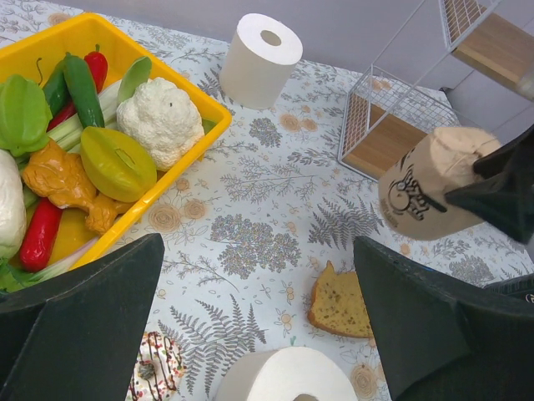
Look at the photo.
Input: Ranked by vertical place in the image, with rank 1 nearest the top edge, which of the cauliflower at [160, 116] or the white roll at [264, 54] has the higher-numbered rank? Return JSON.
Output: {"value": "the cauliflower"}
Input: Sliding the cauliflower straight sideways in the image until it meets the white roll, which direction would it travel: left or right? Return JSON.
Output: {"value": "right"}
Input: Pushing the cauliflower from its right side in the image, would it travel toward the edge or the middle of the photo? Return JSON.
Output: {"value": "the edge"}
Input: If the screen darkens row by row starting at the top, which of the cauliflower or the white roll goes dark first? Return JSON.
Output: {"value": "the white roll"}
